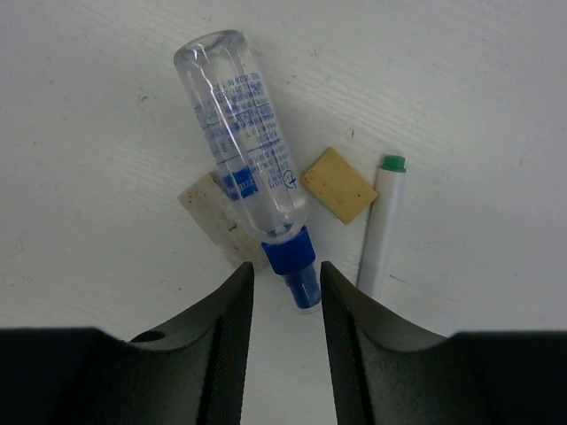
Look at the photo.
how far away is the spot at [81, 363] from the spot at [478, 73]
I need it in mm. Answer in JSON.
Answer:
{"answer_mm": 189}
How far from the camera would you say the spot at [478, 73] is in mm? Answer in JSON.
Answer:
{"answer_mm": 163}
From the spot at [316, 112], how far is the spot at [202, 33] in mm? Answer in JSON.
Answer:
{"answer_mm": 63}
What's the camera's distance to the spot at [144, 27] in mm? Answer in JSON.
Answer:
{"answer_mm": 157}
